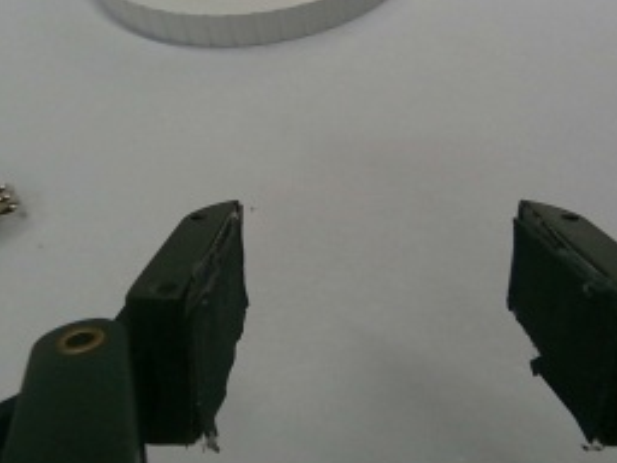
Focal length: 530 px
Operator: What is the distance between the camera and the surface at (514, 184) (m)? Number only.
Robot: 0.174
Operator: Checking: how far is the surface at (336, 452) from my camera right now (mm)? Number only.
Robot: 136
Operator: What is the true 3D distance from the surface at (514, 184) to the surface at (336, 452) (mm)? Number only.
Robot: 103
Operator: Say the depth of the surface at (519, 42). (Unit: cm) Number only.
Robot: 21.2
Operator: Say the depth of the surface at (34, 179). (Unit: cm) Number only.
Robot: 19.5
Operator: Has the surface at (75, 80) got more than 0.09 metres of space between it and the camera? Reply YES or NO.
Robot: YES
